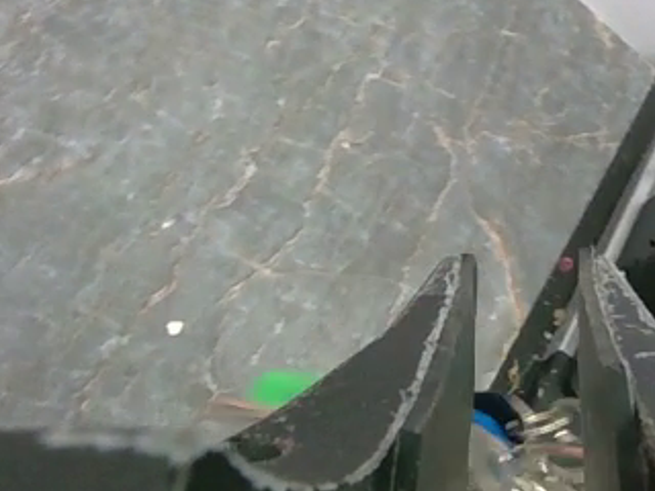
<question>In three-dimensional space, how far apart are the surface at (547, 238) and the surface at (394, 31), in centimeters? Return JSON.</question>
<answer>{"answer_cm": 17.7}</answer>
<question>What's the camera depth reading for the surface at (39, 179), in centimeters? Return JSON.</question>
<answer>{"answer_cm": 45.7}</answer>
<question>Could you work out the distance between the surface at (265, 277) and the surface at (39, 179), in centimeters? Return JSON.</question>
<answer>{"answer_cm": 11.5}</answer>
<question>Out of the surface at (596, 328) and the surface at (265, 277), which is closer in? Return JSON.</question>
<answer>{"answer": "surface at (596, 328)"}</answer>
<question>Roughly how much farther back than the surface at (7, 176) is the surface at (547, 238), in centimeters? Return JSON.</question>
<answer>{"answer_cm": 12.5}</answer>
<question>Which is closest to the camera between the surface at (64, 62) and the surface at (394, 31)? Return JSON.</question>
<answer>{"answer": "surface at (64, 62)"}</answer>
<question>Estimate the distance that separates the surface at (7, 176) and the surface at (64, 62). I need it in centimeters. Return JSON.</question>
<answer>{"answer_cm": 7.5}</answer>
